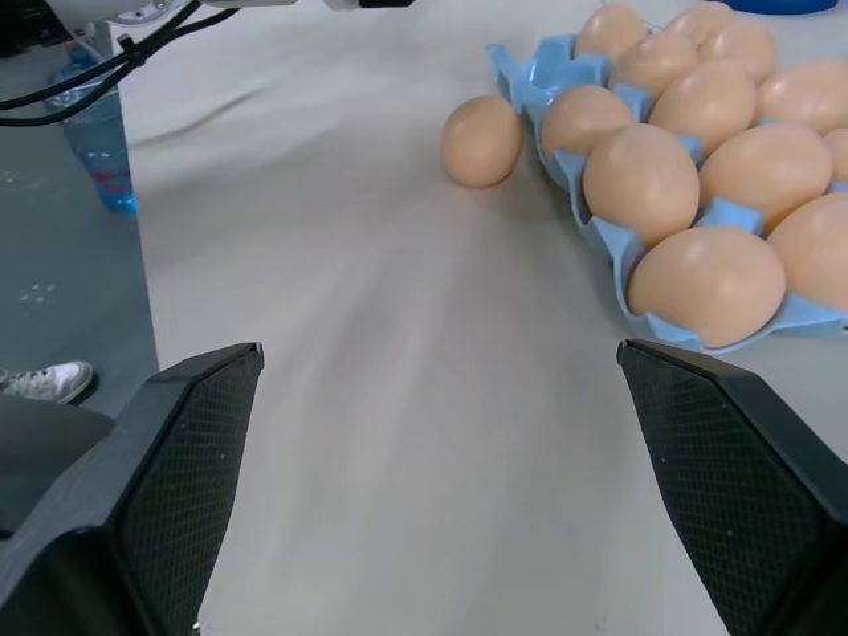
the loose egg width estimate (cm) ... 3.9
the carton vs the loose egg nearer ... carton
